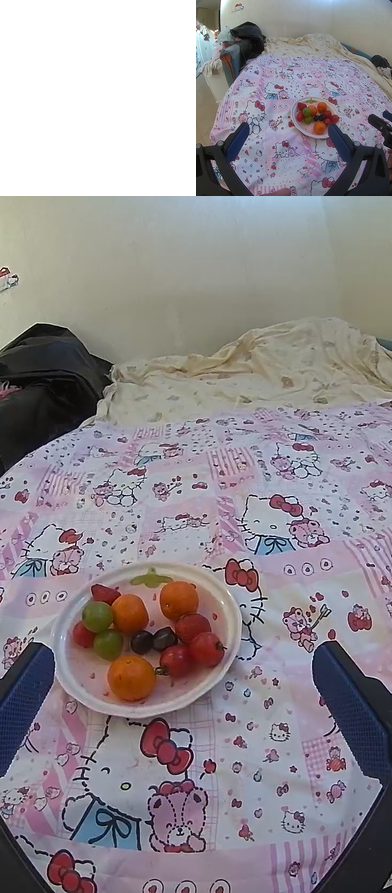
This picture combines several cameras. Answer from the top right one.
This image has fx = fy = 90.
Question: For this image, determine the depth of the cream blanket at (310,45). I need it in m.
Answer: Roughly 1.228 m.

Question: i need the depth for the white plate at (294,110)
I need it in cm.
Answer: Roughly 35.0 cm.

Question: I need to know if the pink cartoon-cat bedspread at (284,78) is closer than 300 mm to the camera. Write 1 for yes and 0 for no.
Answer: 0

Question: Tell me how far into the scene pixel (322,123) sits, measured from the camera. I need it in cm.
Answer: Roughly 29.9 cm.

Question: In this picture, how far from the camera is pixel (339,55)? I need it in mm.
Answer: Roughly 1041 mm.

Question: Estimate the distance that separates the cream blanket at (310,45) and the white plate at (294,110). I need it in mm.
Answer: Roughly 1241 mm.

